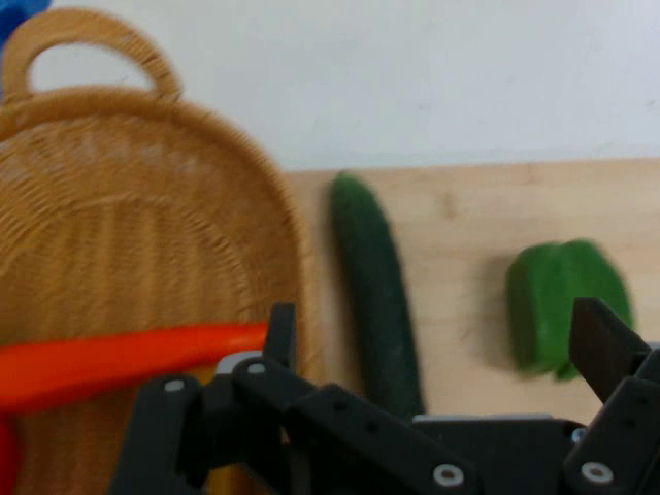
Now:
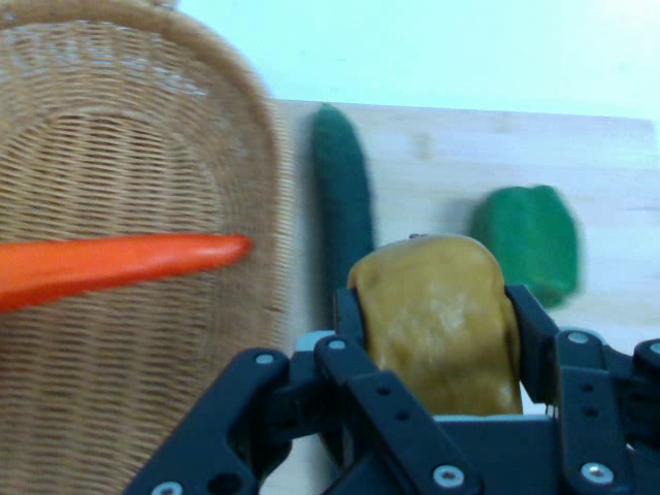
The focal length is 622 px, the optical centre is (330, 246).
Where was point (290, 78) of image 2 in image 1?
[308, 148]
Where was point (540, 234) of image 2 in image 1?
[582, 292]
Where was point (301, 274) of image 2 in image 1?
[332, 350]
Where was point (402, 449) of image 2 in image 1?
on the gripper
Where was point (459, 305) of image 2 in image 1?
hidden
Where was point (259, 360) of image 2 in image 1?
on the gripper
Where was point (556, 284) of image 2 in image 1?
hidden
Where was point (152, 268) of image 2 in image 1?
[177, 358]
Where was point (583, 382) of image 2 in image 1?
on the gripper
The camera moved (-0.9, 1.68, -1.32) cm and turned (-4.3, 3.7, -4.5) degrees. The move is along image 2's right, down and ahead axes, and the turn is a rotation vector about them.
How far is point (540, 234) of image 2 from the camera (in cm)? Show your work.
In image 1: (582, 292)
Lens distortion: small
Without the rotation = (582, 292) rotated by (4.3, -3.7, 4.5) degrees = (533, 262)
Parallax in y = 262 - 234 = 28 px
Pixels from centre = 262 - 246 = 16 px
Depth = (focal length * move down - pixels from centre * move ahead) / parallax = (622 * 1.68 - 16 * (-1.32)) / 28 = (1044.96 - (-21.12)) / 28 = 1066.08 / 28 = 38.1 cm
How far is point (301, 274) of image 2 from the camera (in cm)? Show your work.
In image 1: (332, 350)
Lens distortion: small
Without the rotation = (332, 350) rotated by (4.3, -3.7, 4.5) degrees = (286, 301)
Parallax in y = 301 - 274 = 27 px
Pixels from centre = 301 - 246 = 55 px
Depth = (focal length * move down - pixels from centre * move ahead) / parallax = (622 * 1.68 - 55 * (-1.32)) / 27 = (1044.96 - (-72.6)) / 27 = 1117.56 / 27 = 41.4 cm
